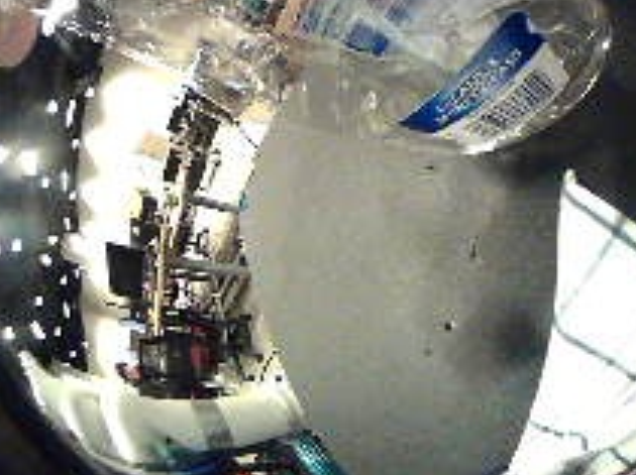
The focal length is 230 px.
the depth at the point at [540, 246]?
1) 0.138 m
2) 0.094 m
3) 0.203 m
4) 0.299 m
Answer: 2
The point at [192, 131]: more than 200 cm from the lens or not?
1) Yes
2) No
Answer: 1
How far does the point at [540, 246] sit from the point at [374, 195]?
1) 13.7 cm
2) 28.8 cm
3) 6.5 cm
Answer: 1
